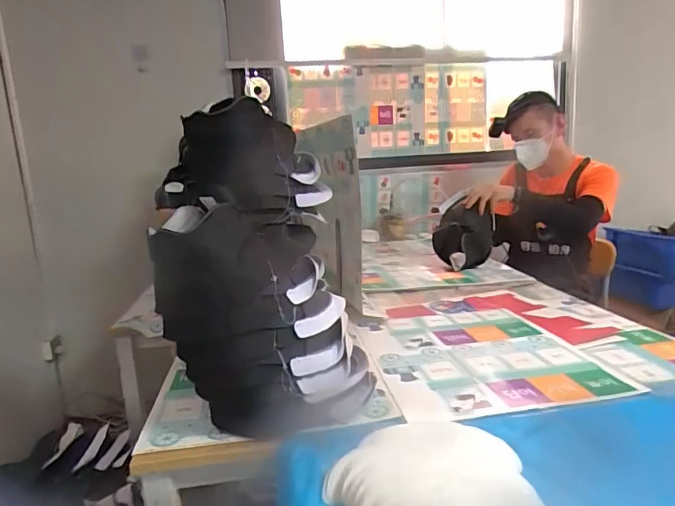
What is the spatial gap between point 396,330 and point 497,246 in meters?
1.29

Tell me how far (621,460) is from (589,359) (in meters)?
0.35

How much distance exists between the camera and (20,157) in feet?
6.60

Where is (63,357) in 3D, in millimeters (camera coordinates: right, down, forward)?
(-1252, 478, 2140)

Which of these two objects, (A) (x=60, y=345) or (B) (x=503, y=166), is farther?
(B) (x=503, y=166)

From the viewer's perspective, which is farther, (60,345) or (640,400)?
(60,345)

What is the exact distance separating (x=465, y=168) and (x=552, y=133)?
25.60 inches

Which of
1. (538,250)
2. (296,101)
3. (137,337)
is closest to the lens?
(137,337)

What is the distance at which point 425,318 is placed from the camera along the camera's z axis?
1.19 meters

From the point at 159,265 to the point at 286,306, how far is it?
0.19 m

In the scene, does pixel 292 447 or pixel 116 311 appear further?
pixel 116 311

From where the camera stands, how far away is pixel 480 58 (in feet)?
8.08

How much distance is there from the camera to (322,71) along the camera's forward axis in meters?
1.83

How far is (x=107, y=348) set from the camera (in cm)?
213.2

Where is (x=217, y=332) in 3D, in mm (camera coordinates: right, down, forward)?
(-162, 107, 629)

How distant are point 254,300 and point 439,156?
84.64 inches

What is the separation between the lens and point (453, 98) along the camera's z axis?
268.9cm

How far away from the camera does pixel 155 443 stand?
690 mm

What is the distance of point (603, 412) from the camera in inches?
28.33

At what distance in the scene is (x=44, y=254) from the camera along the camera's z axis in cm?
215.4

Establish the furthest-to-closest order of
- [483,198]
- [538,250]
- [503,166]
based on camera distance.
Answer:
1. [503,166]
2. [538,250]
3. [483,198]

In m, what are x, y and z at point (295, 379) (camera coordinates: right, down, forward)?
(-0.062, 0.186, 0.689)

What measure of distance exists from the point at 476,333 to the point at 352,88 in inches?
54.54
